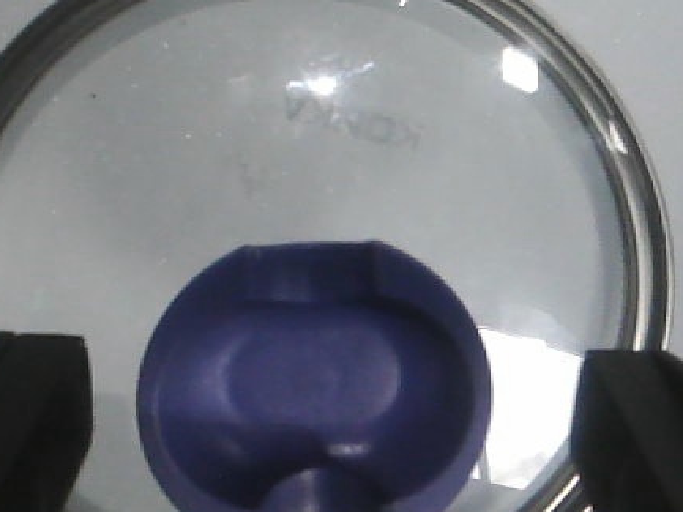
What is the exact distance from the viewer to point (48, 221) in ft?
0.602

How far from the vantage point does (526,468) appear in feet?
0.682

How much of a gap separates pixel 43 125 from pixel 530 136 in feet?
0.379

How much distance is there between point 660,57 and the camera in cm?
18.6

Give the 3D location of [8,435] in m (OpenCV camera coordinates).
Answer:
(-0.036, 0.019, 0.085)

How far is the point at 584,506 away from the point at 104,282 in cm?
13.3

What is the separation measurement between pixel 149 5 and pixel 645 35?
0.117 m

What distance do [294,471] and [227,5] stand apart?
0.104m

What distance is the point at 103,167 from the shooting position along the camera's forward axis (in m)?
0.182

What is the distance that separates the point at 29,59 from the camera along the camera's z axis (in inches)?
6.77

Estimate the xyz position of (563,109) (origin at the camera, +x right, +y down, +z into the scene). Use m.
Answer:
(0.054, -0.035, 0.186)

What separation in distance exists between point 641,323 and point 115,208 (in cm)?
13.1

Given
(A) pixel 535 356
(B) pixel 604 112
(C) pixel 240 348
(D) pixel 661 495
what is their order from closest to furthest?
(D) pixel 661 495 → (C) pixel 240 348 → (B) pixel 604 112 → (A) pixel 535 356

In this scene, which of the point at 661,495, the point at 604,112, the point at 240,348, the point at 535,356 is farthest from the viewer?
the point at 535,356

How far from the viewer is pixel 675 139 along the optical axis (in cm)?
19.1

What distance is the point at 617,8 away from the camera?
7.19 inches

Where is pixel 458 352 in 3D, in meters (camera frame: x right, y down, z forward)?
(0.020, 0.017, 0.137)

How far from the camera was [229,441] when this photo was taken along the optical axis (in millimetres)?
141

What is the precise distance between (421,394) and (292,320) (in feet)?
0.090

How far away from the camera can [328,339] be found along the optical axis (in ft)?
0.464

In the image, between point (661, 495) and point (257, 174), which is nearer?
point (661, 495)

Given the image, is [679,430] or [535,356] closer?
[679,430]

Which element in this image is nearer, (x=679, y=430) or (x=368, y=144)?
(x=679, y=430)
